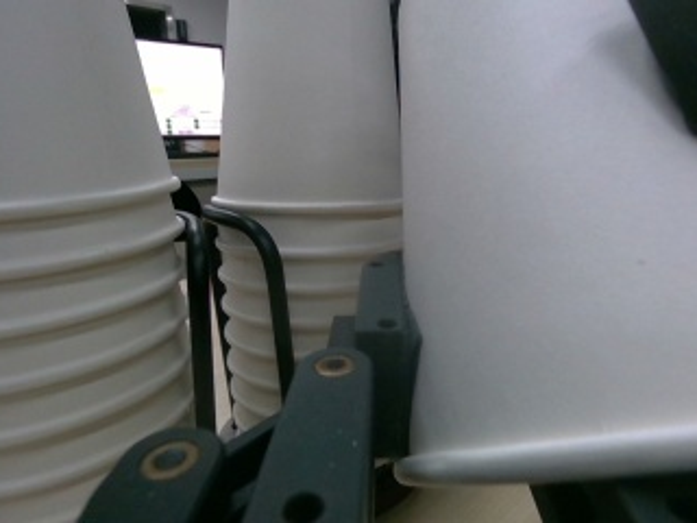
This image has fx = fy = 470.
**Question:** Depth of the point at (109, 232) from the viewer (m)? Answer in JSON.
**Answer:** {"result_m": 0.133}

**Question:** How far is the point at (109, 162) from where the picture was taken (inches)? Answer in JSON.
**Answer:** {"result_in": 5.3}

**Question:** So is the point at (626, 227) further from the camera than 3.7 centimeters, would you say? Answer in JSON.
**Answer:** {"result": true}

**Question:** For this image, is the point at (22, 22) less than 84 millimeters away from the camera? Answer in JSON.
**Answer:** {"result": false}

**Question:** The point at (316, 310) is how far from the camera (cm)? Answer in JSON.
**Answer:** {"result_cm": 18.3}

